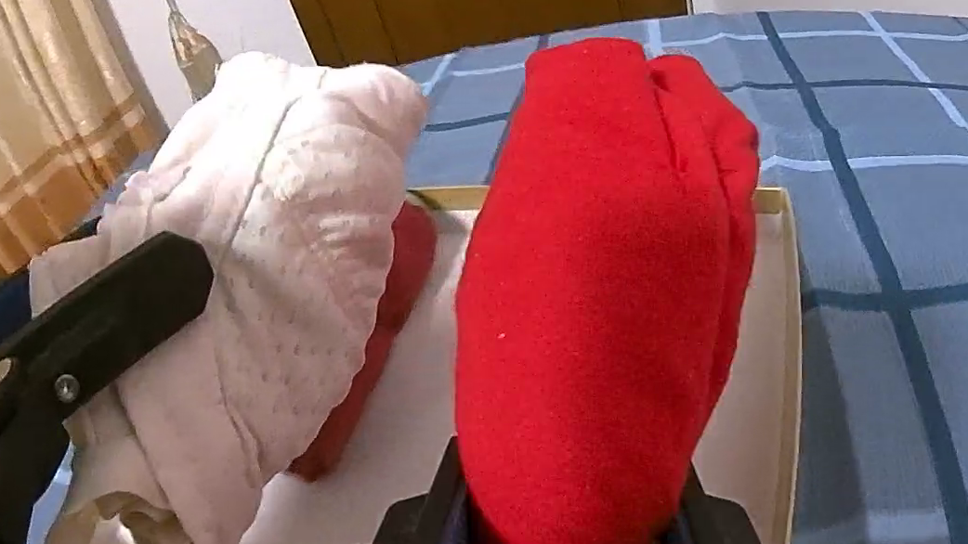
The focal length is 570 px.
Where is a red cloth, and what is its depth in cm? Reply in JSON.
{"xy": [613, 238], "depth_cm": 9.3}
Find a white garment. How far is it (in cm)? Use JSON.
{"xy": [283, 170], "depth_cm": 11.4}
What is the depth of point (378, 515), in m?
0.204
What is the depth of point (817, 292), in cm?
23.2
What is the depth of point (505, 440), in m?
0.092
